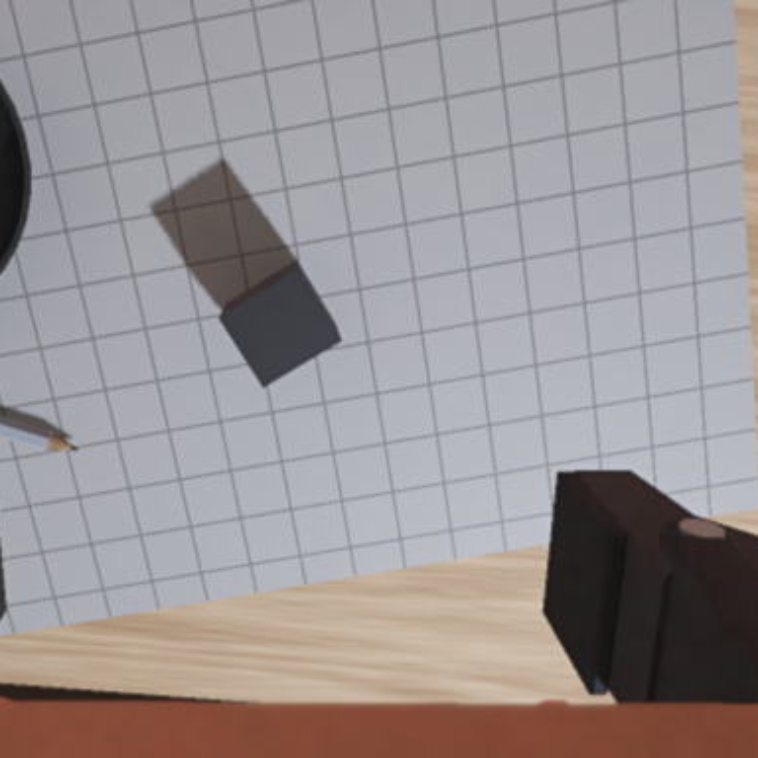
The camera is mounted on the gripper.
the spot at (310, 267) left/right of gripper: Right
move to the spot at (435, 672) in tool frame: Right by 8.4 centimetres, down by 21.3 centimetres and forward by 27.0 centimetres
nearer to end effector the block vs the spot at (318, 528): The block
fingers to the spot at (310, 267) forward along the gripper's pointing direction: 27.6 centimetres
